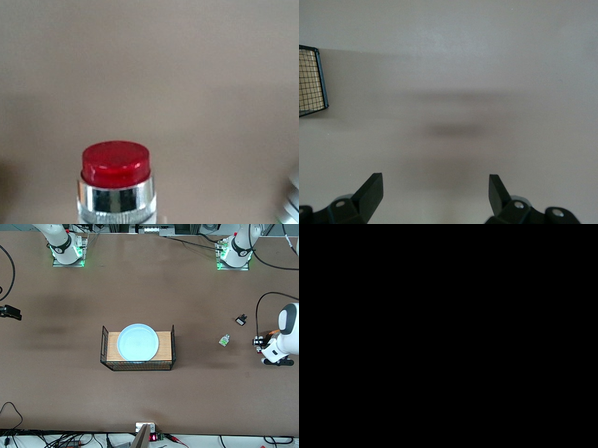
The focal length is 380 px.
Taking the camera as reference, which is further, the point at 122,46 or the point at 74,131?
the point at 74,131

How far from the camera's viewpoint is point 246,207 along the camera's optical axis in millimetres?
275

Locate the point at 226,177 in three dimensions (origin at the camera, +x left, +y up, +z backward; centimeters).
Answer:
(-5.4, -4.6, -26.5)

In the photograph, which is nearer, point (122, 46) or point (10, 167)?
point (122, 46)

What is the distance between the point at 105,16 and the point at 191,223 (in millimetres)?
162

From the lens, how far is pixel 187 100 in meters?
0.244

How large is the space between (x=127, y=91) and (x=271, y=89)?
9.2cm

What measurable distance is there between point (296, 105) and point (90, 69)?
0.442 feet

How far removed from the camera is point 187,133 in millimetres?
253

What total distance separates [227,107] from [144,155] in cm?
12.4

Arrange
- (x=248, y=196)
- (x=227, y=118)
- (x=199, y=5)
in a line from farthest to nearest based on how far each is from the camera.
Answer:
(x=248, y=196) → (x=227, y=118) → (x=199, y=5)

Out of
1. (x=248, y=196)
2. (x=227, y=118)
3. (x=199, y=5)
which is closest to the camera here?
(x=199, y=5)

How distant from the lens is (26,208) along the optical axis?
0.276m

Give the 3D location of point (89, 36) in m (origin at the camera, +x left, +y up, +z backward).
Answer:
(0.037, 0.046, -0.228)

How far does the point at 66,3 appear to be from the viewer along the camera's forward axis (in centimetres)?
22.1

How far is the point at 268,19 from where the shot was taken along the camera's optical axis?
22.5 centimetres

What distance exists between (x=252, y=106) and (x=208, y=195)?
7.3 centimetres

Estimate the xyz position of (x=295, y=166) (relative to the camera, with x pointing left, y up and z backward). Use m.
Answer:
(-0.102, -0.038, -0.262)

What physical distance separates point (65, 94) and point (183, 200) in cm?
11.4

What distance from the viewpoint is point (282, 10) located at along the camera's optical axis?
0.731 ft

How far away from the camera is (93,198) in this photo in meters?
0.126

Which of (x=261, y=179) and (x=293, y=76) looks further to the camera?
(x=261, y=179)

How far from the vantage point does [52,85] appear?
240 mm
